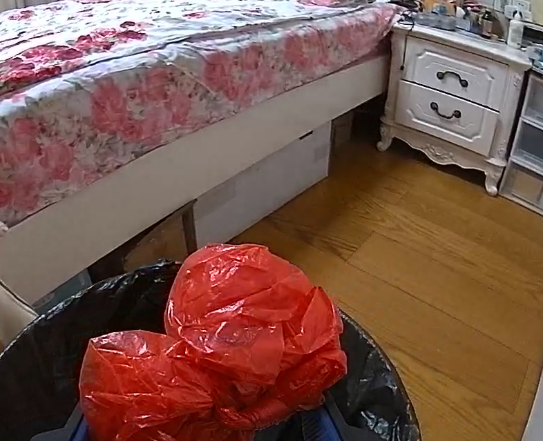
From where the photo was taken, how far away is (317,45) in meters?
1.138

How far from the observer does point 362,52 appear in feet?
4.414

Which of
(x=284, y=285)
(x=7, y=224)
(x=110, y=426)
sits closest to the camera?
(x=110, y=426)

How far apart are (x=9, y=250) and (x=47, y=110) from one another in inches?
9.53

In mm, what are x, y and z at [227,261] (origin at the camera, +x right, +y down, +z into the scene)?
(-11, 10, 107)

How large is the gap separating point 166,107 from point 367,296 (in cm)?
66.6

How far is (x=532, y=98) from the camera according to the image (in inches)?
51.82

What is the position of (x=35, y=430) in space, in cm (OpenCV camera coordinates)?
(-16.2, 14.3, 23.6)

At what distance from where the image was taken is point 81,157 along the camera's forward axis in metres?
0.674

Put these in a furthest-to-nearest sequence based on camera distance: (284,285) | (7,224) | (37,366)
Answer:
1. (7,224)
2. (37,366)
3. (284,285)

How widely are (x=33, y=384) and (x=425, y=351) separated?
88.3 centimetres

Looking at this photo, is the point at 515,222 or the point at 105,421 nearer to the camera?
the point at 105,421

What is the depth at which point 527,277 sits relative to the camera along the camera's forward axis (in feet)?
3.787

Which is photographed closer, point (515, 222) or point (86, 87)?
point (86, 87)

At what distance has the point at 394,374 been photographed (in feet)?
0.762

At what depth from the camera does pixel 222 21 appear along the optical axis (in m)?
0.913

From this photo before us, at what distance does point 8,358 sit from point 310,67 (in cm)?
109.6

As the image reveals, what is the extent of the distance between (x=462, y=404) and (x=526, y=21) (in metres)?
1.540

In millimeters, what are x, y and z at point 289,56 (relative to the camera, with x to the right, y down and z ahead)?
(56, -426, 1053)

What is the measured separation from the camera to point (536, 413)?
0.723m

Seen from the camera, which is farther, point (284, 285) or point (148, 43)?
point (148, 43)

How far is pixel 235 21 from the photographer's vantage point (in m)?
0.938

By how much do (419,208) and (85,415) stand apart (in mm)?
1449
